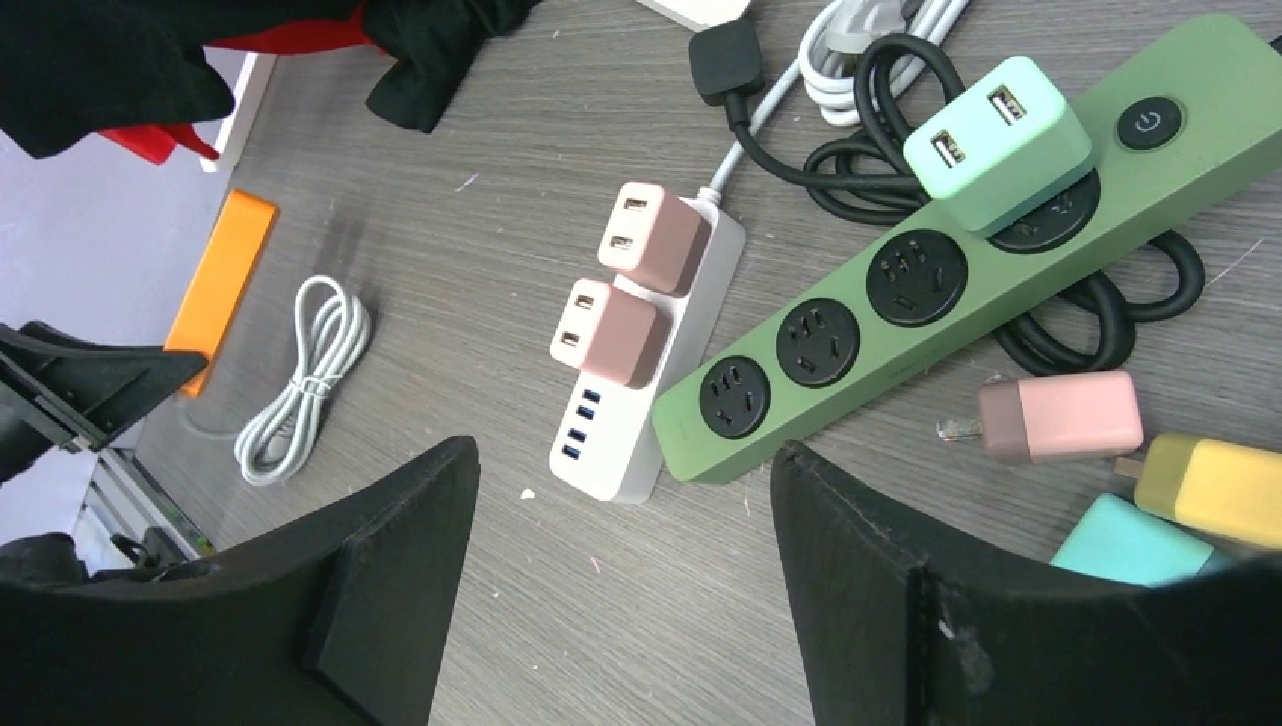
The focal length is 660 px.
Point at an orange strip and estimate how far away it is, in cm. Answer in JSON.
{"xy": [247, 218], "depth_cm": 48.1}
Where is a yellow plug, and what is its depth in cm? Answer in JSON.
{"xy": [1208, 484], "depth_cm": 18.7}
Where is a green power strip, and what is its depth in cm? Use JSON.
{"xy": [1181, 114], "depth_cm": 19.2}
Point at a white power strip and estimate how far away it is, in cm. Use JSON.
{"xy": [606, 462], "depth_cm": 32.7}
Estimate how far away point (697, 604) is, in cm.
31.8
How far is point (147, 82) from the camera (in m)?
0.48
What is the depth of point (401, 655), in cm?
10.2
